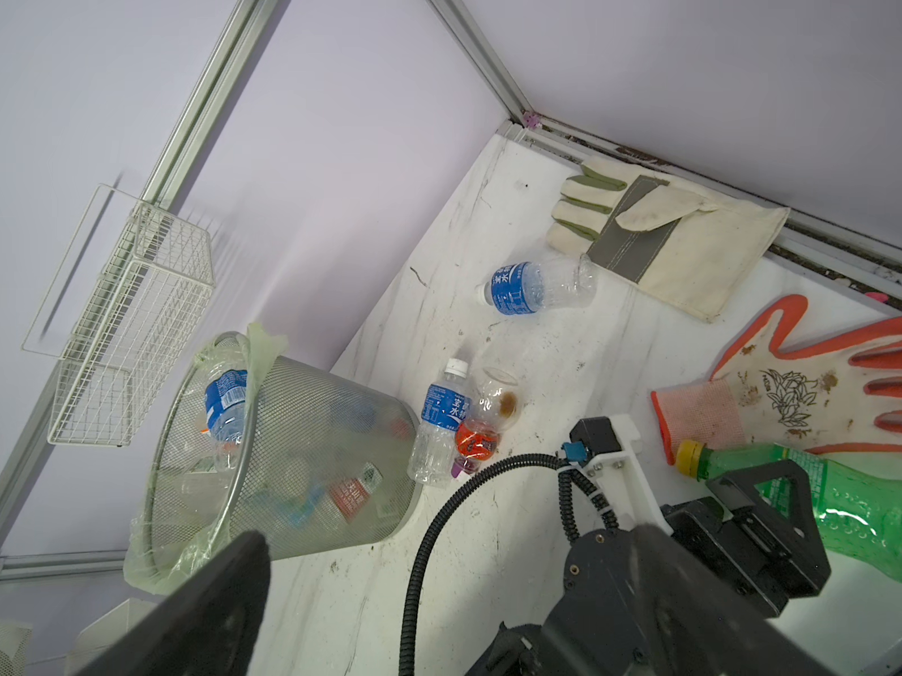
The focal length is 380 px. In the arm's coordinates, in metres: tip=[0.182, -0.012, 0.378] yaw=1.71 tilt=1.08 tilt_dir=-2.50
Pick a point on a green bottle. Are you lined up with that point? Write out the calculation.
Green bottle: at (871, 529)
Going straight down, the gripper lands at: (710, 515)
Error right in the picture ≈ 0.098 m
Error up in the picture ≈ -0.007 m
Picture right, in the arm's axes = (cos(yaw), sin(yaw)) = (cos(1.71), sin(1.71)) = (-0.139, 0.990)
Picture up, in the arm's axes = (-sin(yaw), cos(yaw)) = (-0.990, -0.139)
Move = error right × picture right + error up × picture up = 0.098 × (-0.139, 0.990) + (-0.007) × (-0.990, -0.139) = (-0.007, 0.098) m
Goal = tip + move = (0.182, -0.012) + (-0.007, 0.098) = (0.175, 0.086) m
Length of the move = √((-0.007)² + 0.098²) = 0.098 m
Lined up (within 0.02 m)? 0.098 ≥ 0.02, so no
